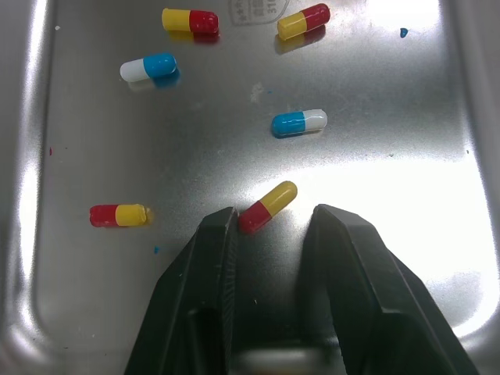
What would the red-yellow capsule at (276,199) measure tip to tip?
Answer: 2.3 centimeters.
What would a ruler say the blue-white capsule at (158,66) is, lengthwise?
Answer: 2.1 centimeters.
Guess how far the red-yellow capsule at (276,199) is from the lens.
Answer: 9.9 centimeters.
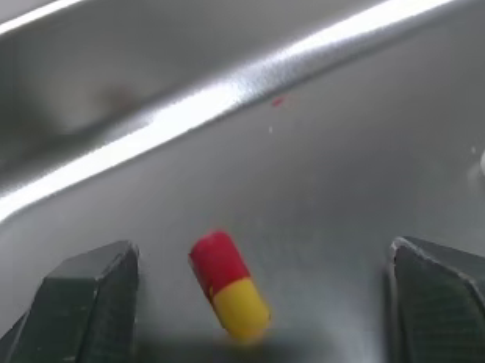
Guess how far the red-yellow capsule at (241,312) is from the lens.
Answer: 9.9 centimeters.
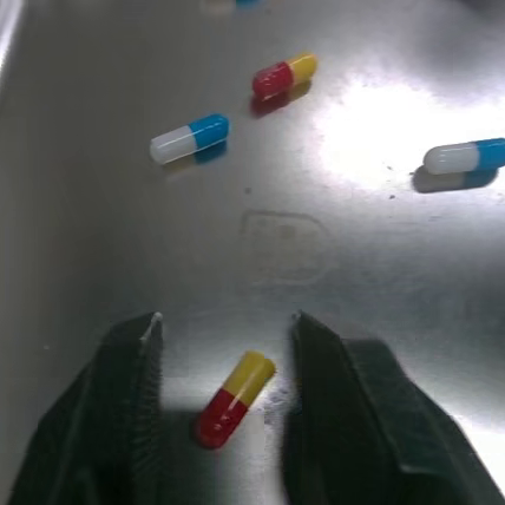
Guess how far the red-yellow capsule at (253,372) is from the lens.
Answer: 9.6 centimeters.
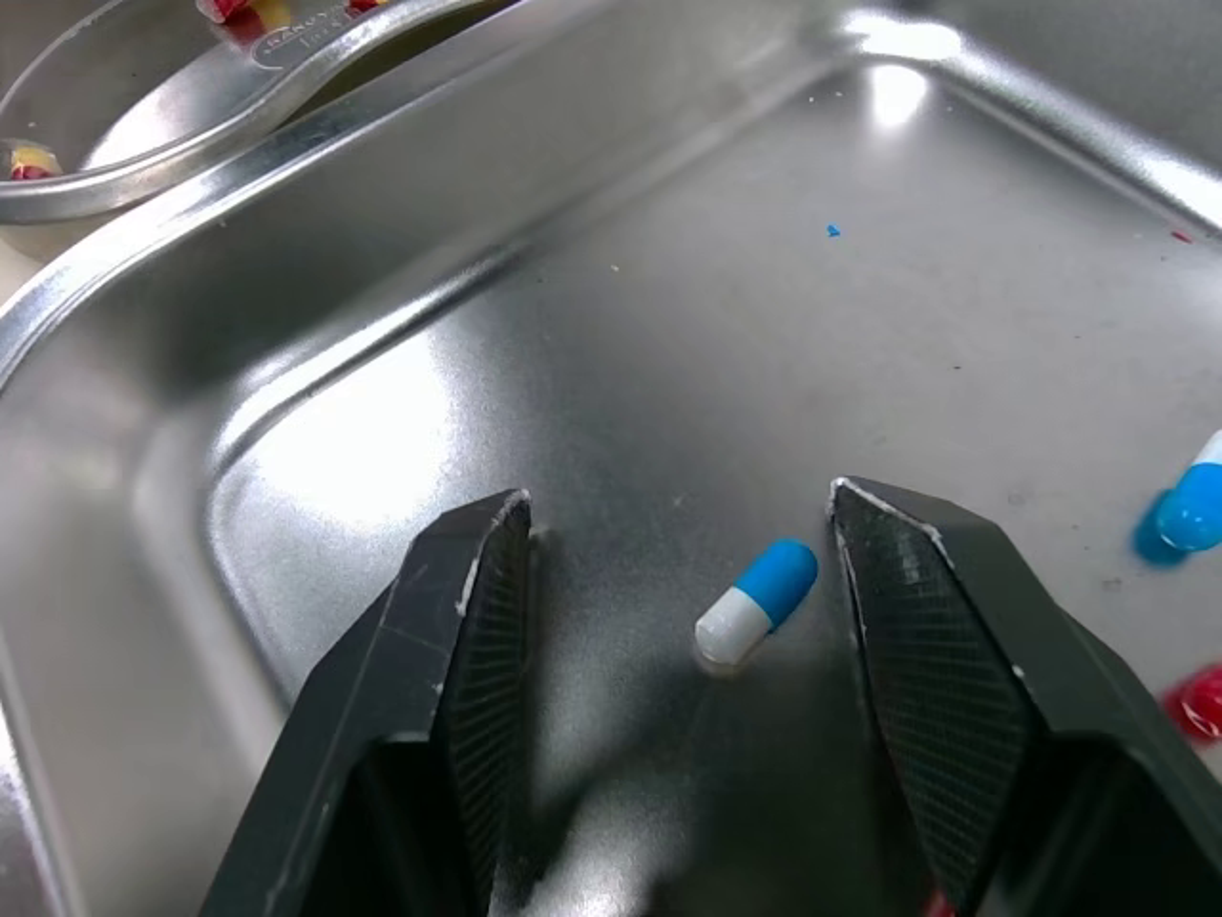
Guess how far the blue-white capsule at (783,574) is from the lens.
Answer: 10.0 centimeters.
